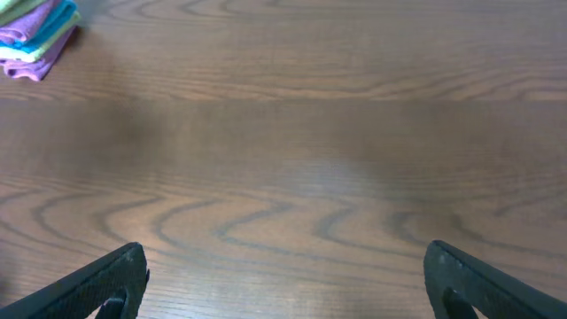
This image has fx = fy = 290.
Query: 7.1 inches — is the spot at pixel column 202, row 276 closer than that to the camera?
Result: No.
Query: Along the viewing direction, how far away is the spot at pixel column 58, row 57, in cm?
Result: 59.7 centimeters.
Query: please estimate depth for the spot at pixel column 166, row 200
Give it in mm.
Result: 427 millimeters.
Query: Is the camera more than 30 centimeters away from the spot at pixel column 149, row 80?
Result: Yes.
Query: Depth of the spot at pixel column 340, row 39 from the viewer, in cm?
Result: 51.8 centimeters.
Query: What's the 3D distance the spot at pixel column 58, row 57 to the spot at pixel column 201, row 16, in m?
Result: 0.314 meters.
